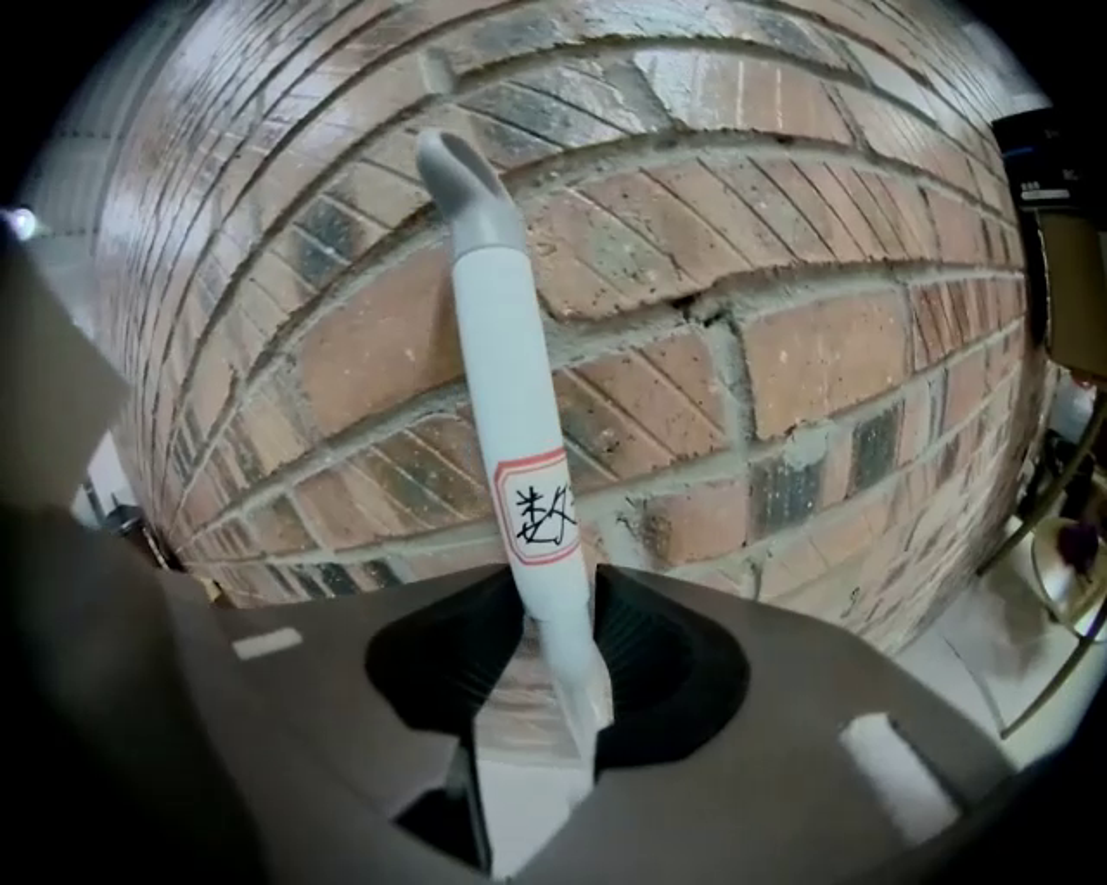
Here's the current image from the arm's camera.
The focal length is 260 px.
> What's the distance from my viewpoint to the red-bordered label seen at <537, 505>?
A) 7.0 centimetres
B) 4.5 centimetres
A)
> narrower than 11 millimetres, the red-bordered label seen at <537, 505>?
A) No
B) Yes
A)
